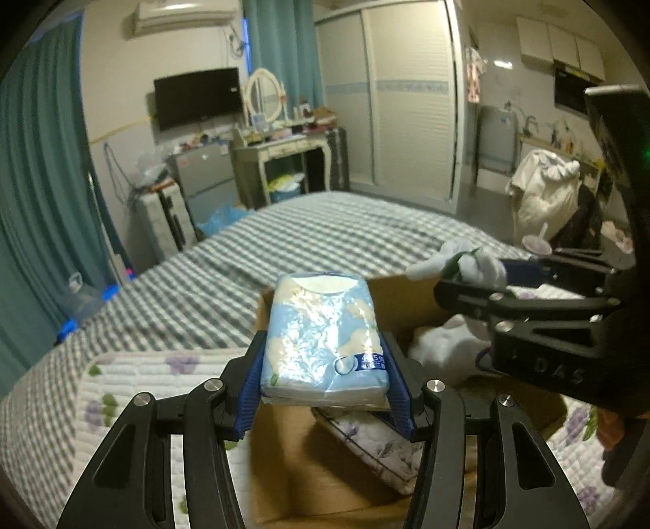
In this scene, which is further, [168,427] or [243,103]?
[243,103]

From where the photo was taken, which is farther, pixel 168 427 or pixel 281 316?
pixel 281 316

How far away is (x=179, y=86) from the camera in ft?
4.00

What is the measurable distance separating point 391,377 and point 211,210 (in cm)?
174.9

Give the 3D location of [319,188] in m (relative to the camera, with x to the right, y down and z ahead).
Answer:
(-0.027, -0.834, 2.367)

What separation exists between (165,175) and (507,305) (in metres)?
1.71

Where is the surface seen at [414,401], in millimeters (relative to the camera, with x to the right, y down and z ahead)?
(29, 40, 68)

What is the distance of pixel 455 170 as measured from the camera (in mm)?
1775

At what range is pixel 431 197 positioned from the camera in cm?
205.9

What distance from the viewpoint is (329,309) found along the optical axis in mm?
117

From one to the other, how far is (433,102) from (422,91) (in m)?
0.14

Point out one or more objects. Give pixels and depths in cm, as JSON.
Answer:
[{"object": "bed", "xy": [325, 236], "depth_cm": 45.4}, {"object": "open cardboard box", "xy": [410, 293], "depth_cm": 22.6}, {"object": "blue tissue pack", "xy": [323, 339], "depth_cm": 10.5}, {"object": "floral packet", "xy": [373, 445], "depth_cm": 15.1}]

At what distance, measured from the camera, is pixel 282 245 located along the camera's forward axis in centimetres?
44.2

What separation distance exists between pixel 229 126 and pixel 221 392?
2198mm

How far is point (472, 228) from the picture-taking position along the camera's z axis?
443mm

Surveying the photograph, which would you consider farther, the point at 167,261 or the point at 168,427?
the point at 167,261

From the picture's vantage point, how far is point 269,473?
0.389 feet

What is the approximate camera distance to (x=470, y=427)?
0.06 metres
